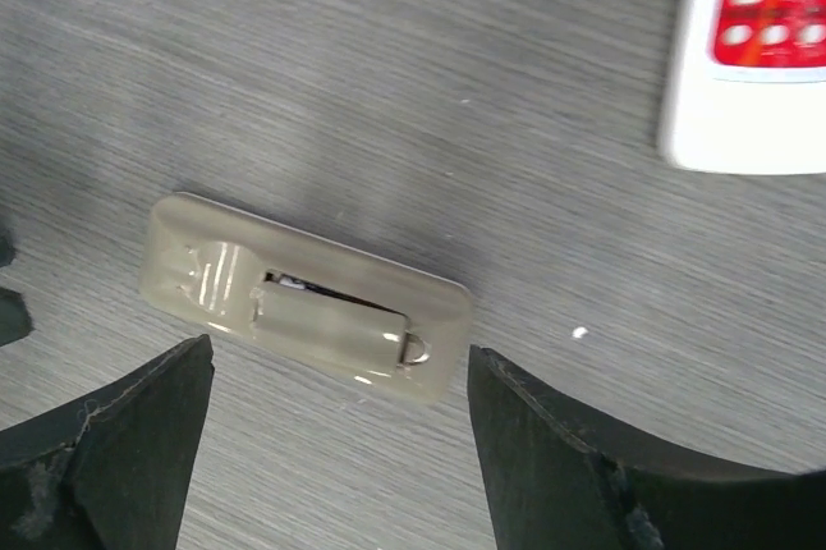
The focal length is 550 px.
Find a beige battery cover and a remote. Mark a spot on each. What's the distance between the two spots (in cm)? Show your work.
Beige battery cover: pixel (354, 314), depth ≈ 20.1 cm
Remote: pixel (776, 67), depth ≈ 16.0 cm
Offset across the image ≈ 14.4 cm
Depth offset = 20.1 - 16.0 = 4.1 cm
Distance = sqrt(offset across the image^2 + depth offset^2) = sqrt(14.4^2 + 4.1^2) = 15.0 cm
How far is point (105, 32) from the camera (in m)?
0.22
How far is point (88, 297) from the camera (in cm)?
25.4
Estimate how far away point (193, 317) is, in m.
0.22
